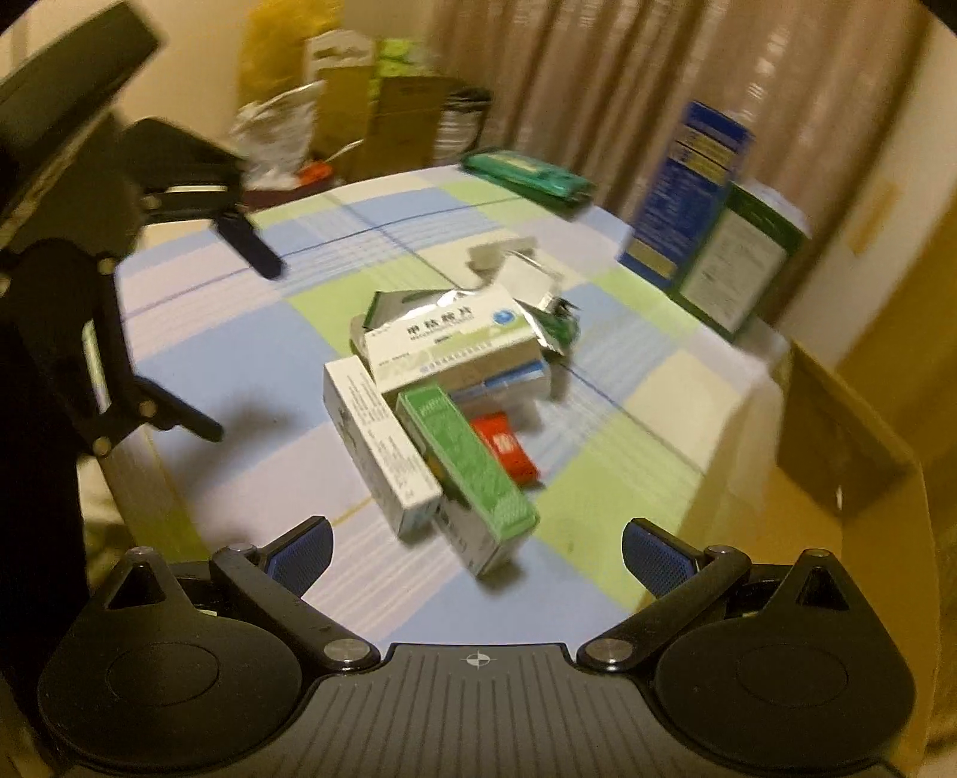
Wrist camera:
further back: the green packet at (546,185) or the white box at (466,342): green packet
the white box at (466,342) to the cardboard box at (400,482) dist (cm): 11.6
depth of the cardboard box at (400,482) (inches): 10.0
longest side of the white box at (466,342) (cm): 11.8
